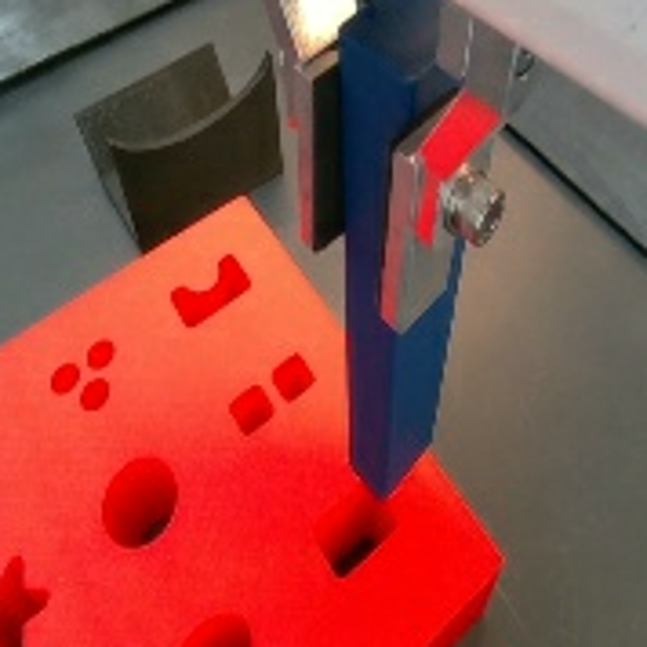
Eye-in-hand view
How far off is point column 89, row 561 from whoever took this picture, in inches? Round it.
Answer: 10 inches
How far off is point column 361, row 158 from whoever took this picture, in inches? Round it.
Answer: 5 inches
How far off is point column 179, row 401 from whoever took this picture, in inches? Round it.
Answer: 11 inches
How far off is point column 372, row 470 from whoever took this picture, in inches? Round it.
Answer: 9 inches
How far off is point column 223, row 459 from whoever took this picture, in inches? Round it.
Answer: 11 inches
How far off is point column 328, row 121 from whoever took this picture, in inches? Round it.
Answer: 5 inches
